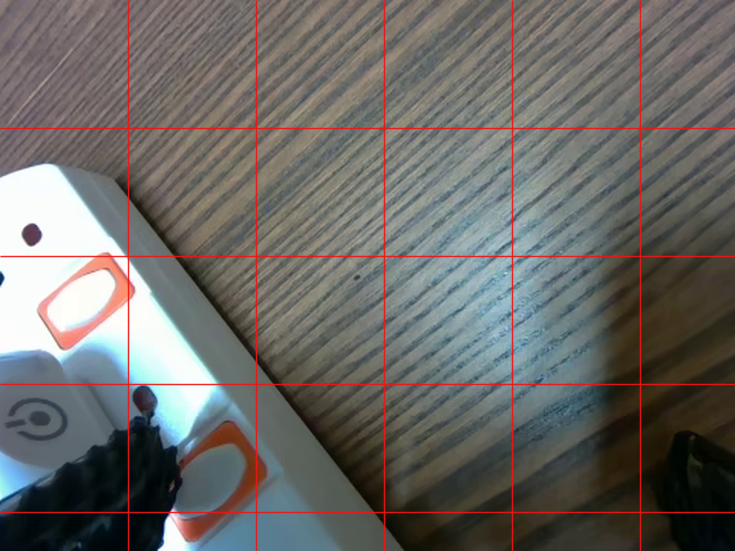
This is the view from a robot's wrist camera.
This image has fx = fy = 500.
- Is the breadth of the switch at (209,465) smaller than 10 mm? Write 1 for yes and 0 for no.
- 0
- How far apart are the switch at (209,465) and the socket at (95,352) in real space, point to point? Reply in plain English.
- Straight-line distance, the switch at (209,465) to the socket at (95,352): 40 mm.
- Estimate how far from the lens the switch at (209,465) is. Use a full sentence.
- Measured from the camera, the switch at (209,465) is 106 mm away.
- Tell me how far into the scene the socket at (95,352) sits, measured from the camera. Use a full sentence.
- The distance between the lens and the socket at (95,352) is 116 mm.
